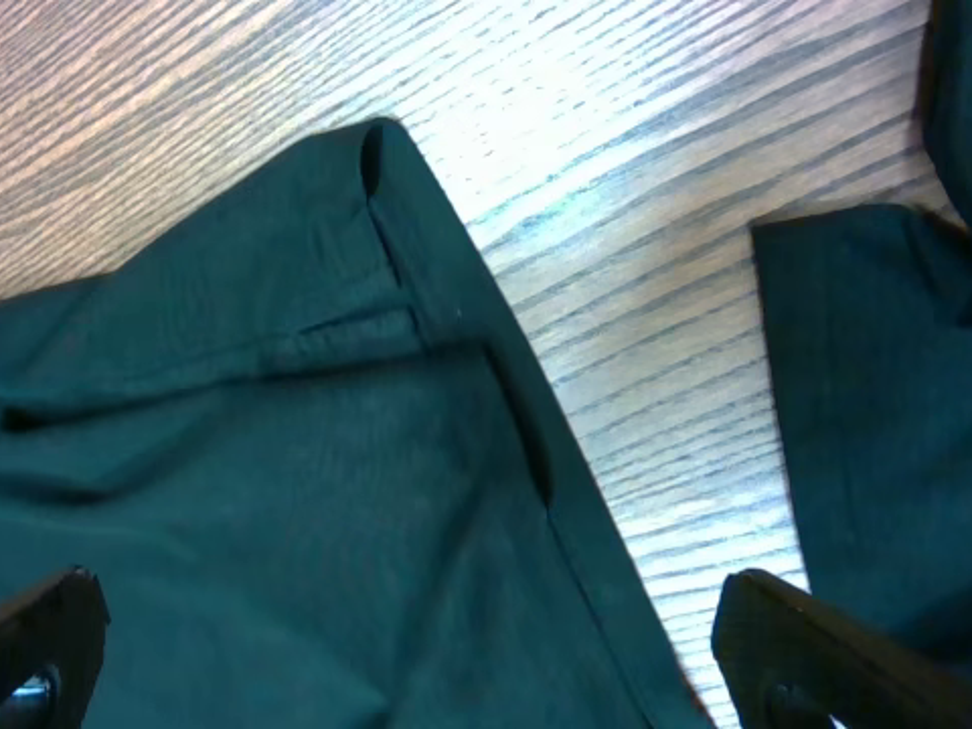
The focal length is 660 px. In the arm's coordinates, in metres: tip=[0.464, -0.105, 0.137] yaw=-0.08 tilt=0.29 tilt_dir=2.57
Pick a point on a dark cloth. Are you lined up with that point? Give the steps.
Dark cloth: at (912, 302)
Going straight down, the gripper lands at: (517, 351)
Gap right in the image ≈ 0.112 m
Gap up in the image ≈ 0.024 m
Image right, in the arm's axes = (cos(yaw), sin(yaw)) = (cos(-0.08), sin(-0.08)) = (0.997, -0.080)
Image up, in the arm's axes = (-sin(yaw), cos(yaw)) = (0.080, 0.997)
Move = gap right × image right + gap up × image up = 0.112 × (0.997, -0.080) + 0.024 × (0.080, 0.997) = (0.114, 0.015) m
Goal = tip + move = (0.464, -0.105) + (0.114, 0.015) = (0.578, -0.090) m
Distance to move = √(0.114² + 0.015²) = 0.115 m
Lined up (within 0.02 m)? 0.115 ≥ 0.02, so no
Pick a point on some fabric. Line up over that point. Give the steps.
Fabric: at (246, 424)
Going straight down, the gripper lands at: (517, 351)
Gap right in the image ≈ -0.104 m
Gap up in the image ≈ -0.037 m
Image right, in the arm's axes = (cos(yaw), sin(yaw)) = (cos(-0.08), sin(-0.08)) = (0.997, -0.080)
Image up, in the arm's axes = (-sin(yaw), cos(yaw)) = (0.080, 0.997)
Move = gap right × image right + gap up × image up = -0.104 × (0.997, -0.080) + (-0.037) × (0.080, 0.997) = (-0.107, -0.029) m
Goal = tip + move = (0.464, -0.105) + (-0.107, -0.029) = (0.357, -0.134) m
Distance to move = √((-0.107)² + (-0.029)²) = 0.111 m
Already lined up (within 0.02 m)? 0.111 ≥ 0.02, so no
